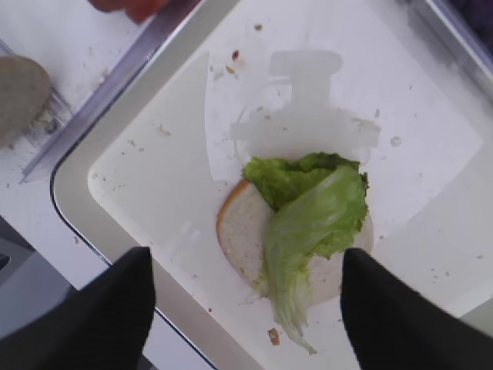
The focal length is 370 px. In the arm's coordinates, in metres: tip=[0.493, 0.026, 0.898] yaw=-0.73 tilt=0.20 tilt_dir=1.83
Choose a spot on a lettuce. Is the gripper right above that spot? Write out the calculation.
Lettuce: pixel (316, 216)
Spot straight below the gripper: (276, 186)
Offset right in the image ≈ 0.022 m
Offset up in the image ≈ -0.008 m
Image right, in the arm's axes = (cos(yaw), sin(yaw)) = (cos(-0.73), sin(-0.73)) = (0.745, -0.667)
Image up, in the arm's axes = (-sin(yaw), cos(yaw)) = (0.667, 0.745)
Move = offset right * image right + offset up * image up = 0.022 * (0.745, -0.667) + (-0.008) * (0.667, 0.745) = (0.011, -0.021) m
Goal = tip + move = (0.493, 0.026) + (0.011, -0.021) = (0.504, 0.005) m
Length of the move = sqrt(0.011^2 + (-0.021)^2) = 0.024 m
Lined up (within 0.02 m)? 0.024 >= 0.02, so no
